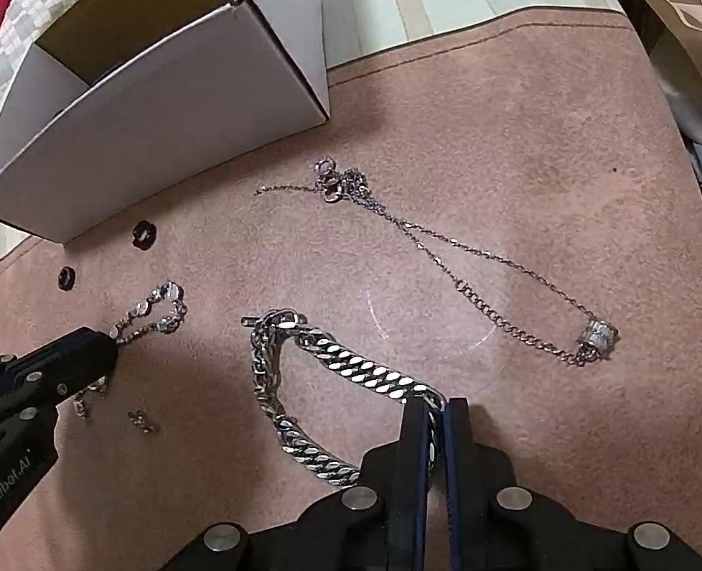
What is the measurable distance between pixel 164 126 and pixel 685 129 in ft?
2.063

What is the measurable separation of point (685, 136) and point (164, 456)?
2.287 ft

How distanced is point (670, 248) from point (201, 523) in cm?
19.7

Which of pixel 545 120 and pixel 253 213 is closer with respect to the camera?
pixel 545 120

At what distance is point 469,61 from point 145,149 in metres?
0.136

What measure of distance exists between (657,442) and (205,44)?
0.612 ft

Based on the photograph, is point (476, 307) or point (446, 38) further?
point (446, 38)

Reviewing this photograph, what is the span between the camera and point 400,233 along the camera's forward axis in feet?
0.485

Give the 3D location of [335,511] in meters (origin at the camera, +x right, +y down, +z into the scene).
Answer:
(-0.004, 0.040, 0.072)

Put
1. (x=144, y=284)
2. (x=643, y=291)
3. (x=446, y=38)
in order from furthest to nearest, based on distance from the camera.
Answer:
(x=144, y=284) > (x=446, y=38) > (x=643, y=291)

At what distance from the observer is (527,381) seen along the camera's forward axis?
12.2cm

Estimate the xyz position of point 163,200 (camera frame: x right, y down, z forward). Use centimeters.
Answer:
(-9.0, -4.0, 19.5)

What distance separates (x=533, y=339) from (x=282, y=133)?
0.408ft

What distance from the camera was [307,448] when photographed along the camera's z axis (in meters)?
0.140

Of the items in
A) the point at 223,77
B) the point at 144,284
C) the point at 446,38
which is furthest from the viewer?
the point at 144,284

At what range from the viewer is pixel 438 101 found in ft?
0.514

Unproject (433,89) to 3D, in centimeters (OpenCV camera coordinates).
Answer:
(3.0, -7.7, 15.9)

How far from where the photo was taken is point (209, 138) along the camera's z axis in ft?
0.551

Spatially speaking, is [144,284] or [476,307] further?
[144,284]

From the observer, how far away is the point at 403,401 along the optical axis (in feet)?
0.438

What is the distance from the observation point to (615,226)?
0.404 feet

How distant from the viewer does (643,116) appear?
0.129 metres

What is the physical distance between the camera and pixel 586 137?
13.3 centimetres
